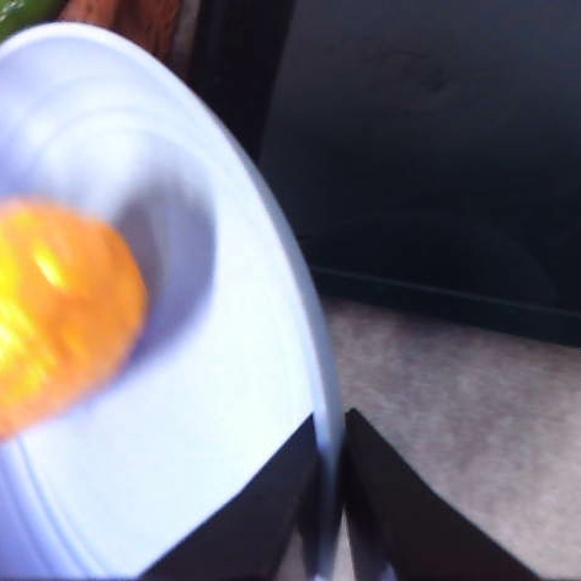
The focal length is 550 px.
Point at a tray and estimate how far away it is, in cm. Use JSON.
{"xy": [481, 159], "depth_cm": 19.3}
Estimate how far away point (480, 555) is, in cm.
6.9
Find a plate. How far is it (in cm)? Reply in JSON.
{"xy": [212, 369], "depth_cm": 15.1}
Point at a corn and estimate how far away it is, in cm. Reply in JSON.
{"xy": [33, 320], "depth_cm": 14.6}
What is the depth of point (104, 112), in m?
0.157
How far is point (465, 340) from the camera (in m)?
0.193
